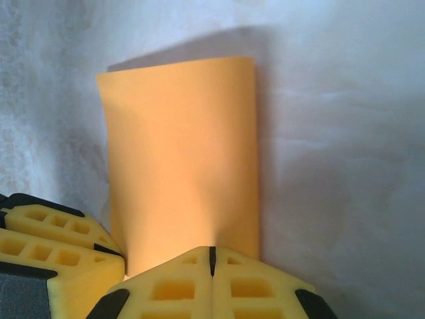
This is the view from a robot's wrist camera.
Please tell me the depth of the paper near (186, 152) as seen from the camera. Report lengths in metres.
0.097 metres or so.
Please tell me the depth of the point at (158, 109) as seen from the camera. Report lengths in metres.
0.104 metres or so.
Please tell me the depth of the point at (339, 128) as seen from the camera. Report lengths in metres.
0.065 metres or so.
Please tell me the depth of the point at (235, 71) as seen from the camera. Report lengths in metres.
0.078 metres or so.
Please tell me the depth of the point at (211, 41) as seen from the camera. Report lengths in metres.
0.088 metres or so.
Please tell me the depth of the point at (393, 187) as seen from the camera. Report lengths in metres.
0.058 metres or so.
